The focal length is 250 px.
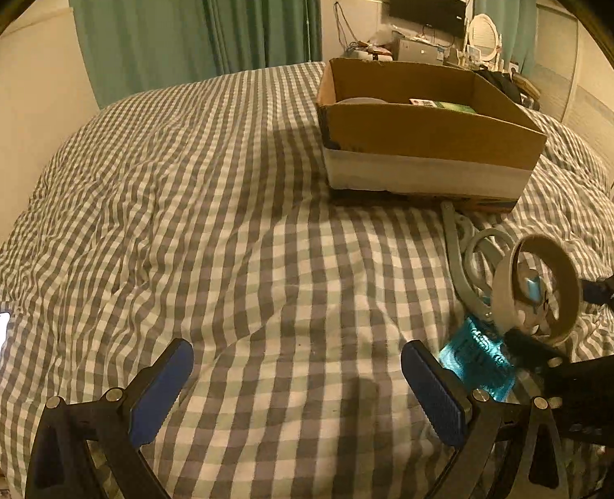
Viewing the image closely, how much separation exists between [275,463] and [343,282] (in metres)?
0.121

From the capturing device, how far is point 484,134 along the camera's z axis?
0.516ft

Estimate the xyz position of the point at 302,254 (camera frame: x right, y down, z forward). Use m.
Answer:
(-0.003, 0.004, 0.191)

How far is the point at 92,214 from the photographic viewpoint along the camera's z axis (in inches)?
10.01

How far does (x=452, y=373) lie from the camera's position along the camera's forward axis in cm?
7.4

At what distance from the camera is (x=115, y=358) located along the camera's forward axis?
0.138 meters

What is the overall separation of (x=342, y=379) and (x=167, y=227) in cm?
21.2

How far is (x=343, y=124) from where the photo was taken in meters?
0.178

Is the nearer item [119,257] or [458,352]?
[458,352]

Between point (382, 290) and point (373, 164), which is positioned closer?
point (382, 290)

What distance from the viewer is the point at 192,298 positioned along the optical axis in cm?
17.9

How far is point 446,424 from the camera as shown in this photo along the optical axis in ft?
0.195

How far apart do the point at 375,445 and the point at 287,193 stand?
0.719 feet

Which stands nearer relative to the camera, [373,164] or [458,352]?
[458,352]

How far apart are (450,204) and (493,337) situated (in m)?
0.138

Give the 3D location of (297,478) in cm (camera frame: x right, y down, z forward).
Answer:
(-0.3, 10.0, 7.7)

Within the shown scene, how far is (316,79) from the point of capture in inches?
18.89

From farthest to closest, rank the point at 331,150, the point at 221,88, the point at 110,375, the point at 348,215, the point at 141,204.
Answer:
the point at 221,88 → the point at 141,204 → the point at 348,215 → the point at 331,150 → the point at 110,375

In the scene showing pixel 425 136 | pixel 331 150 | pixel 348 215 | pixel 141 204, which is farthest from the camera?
pixel 141 204

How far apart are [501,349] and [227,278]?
0.221 m

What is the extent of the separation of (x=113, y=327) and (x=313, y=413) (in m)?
0.187

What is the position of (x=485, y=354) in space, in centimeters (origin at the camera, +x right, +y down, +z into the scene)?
(13.1, 7.3, 13.8)

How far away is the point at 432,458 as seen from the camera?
0.083 meters
